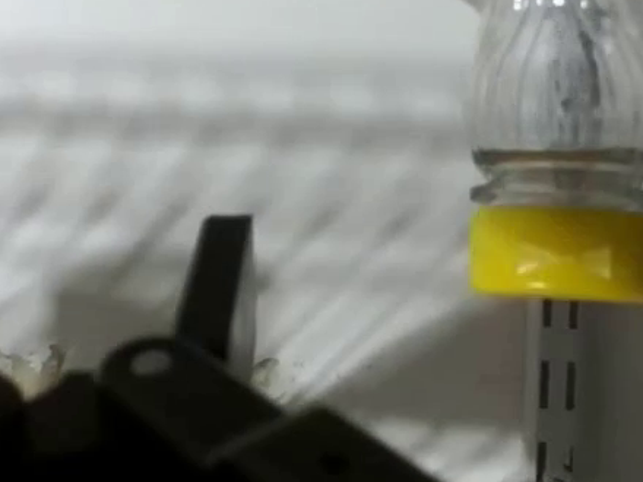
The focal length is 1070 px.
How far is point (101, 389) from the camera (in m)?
0.112
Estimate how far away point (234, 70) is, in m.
0.473
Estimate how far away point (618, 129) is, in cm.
21.8
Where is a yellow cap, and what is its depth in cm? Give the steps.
Pixel: (550, 253)
Edges: (560, 298), (564, 207)
Apparent span = √((564 − 560)² + (298 − 207)²) = 91 px
Actual span ≈ 1.8 cm
Depth = focal length × actual span ÷ apparent span = 1070 × 1.8 ÷ 91 = 21.2 cm
